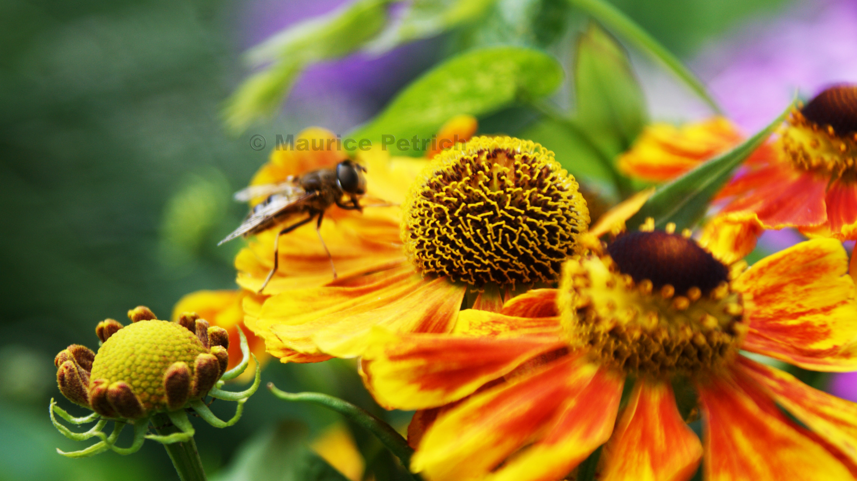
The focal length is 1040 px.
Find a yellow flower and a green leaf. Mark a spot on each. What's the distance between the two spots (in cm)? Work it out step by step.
Yellow flower: at (418, 248), depth: about 10.4 cm
Green leaf: at (466, 91), depth: about 12.3 cm
Gap across the image: about 1.9 cm
Depth gap = 12.3 - 10.4 = 1.9 cm
Total distance = sqrt(gap across the image^2 + depth gap^2) = sqrt(1.9^2 + 1.9^2) = 2.7 cm
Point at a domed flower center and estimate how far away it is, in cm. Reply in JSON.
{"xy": [494, 214], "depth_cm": 10.1}
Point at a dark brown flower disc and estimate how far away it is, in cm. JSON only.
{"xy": [667, 261], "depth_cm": 8.5}
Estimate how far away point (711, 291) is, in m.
0.086
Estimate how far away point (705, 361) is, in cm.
8.8
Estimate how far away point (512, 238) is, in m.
0.100
